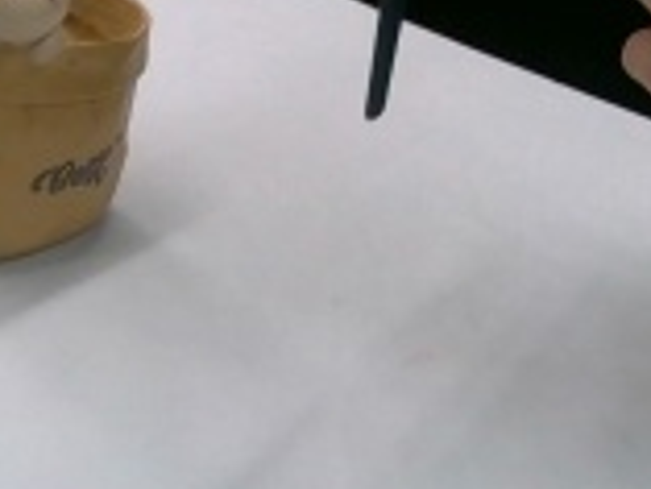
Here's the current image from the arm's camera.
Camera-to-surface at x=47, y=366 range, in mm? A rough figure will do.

approx. 254 millimetres

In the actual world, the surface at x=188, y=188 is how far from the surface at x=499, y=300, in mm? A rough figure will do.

approx. 125 millimetres

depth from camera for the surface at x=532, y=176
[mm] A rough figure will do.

approx. 455 millimetres

